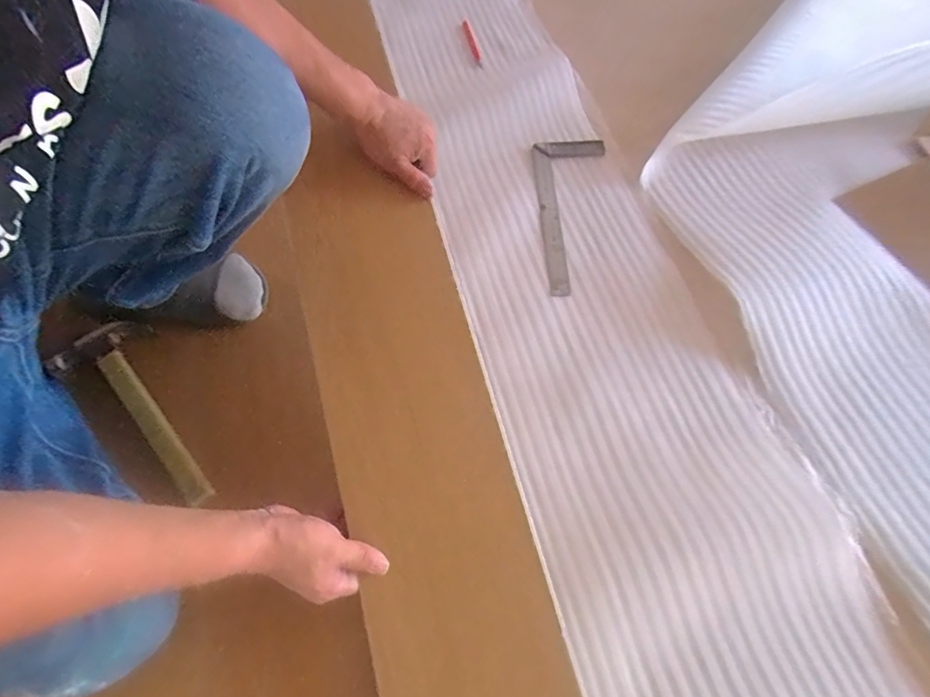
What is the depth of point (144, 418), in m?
0.531
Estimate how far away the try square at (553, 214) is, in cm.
69.6
